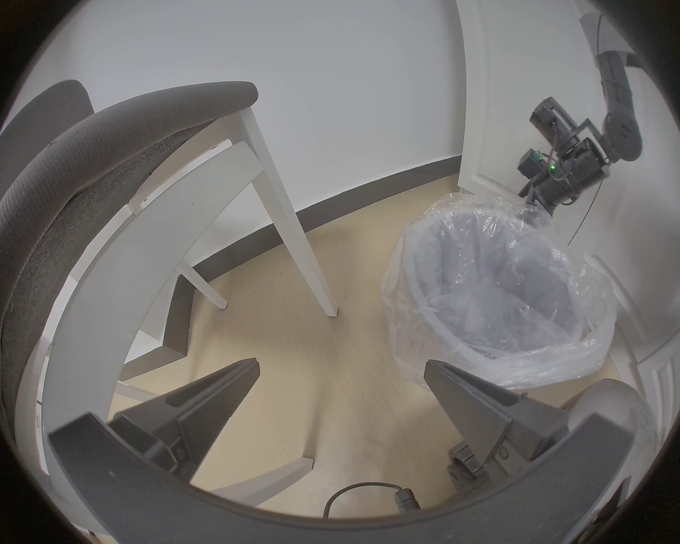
### Roughly how far is pixel column 260, row 109 from pixel column 268, row 123 in the actual scene?
A) 120 millimeters
B) 85 millimeters
C) 43 millimeters
D) 61 millimeters
C

### How far from pixel column 251, row 406 is pixel column 326, row 327?
A) 255 millimeters
B) 387 millimeters
C) 168 millimeters
D) 586 millimeters
A

### Which one is closer up, pixel column 259, row 421 or pixel column 296, row 181?
A) pixel column 259, row 421
B) pixel column 296, row 181
A

### Checking: how far is pixel column 326, row 327 from my camera right now?
A) 426 millimeters
B) 1613 millimeters
C) 3142 millimeters
D) 829 millimeters
A

### Pixel column 268, row 123 is how far from the camera?
A) 247 millimeters
B) 391 millimeters
B

